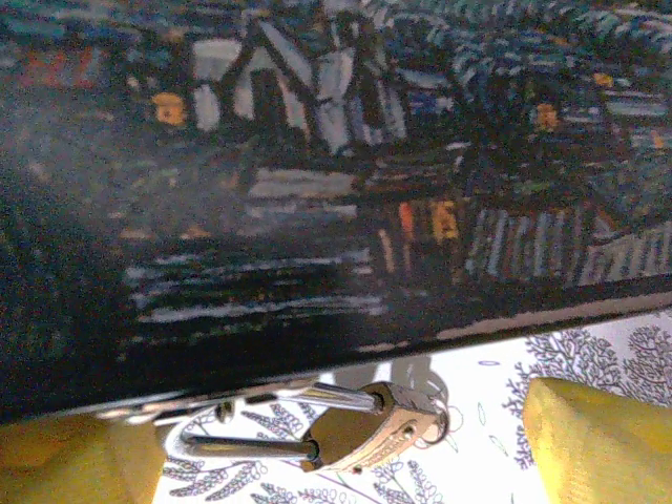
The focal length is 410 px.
Operator: The tiny brass padlock at 355,441 is how far from the camera? Tell me briefly.
Robot: Maybe 10.2 cm.
Operator: I need to point straight at the tiny brass padlock at 355,441. How much left/right, how much up/down? Tell me briefly.
Robot: 0.2 cm right and 1.5 cm down should do it.
